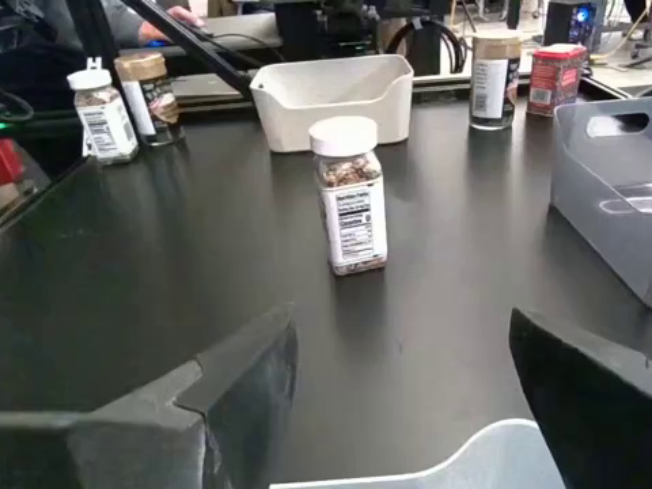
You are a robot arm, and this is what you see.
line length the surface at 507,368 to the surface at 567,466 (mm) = 174
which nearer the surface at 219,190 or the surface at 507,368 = surface at 507,368
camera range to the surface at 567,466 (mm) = 78
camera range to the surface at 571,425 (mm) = 76
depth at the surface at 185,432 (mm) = 56
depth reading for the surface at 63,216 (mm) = 489
